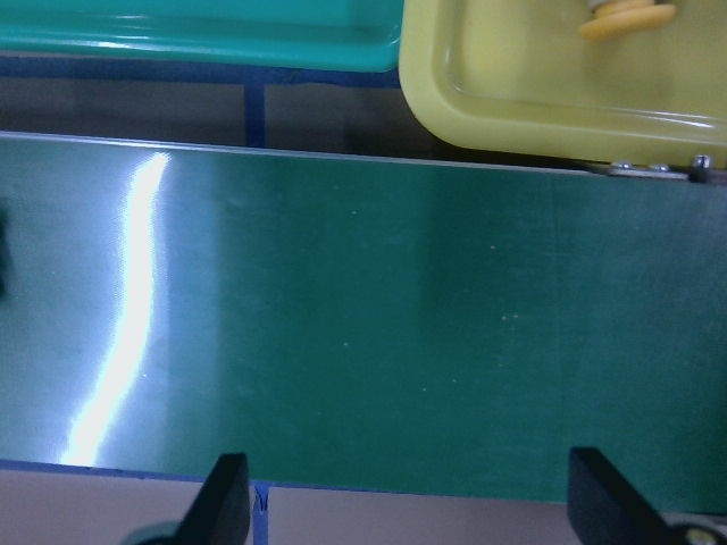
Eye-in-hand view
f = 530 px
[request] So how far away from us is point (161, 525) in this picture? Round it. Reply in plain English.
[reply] Depth: 34 centimeters.
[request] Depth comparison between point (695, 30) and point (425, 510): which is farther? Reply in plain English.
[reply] Point (425, 510) is further.
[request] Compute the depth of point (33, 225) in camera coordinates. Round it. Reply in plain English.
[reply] Around 21 centimeters.
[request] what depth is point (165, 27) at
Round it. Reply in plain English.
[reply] The camera is 24 centimeters from point (165, 27).
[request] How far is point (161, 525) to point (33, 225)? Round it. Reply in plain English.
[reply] I get 23 centimeters.
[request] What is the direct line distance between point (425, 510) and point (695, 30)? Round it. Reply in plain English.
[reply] approx 30 centimeters
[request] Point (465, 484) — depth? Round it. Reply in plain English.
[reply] Point (465, 484) sits about 24 centimeters away.
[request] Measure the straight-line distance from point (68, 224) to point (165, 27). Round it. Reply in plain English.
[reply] About 10 centimeters apart.
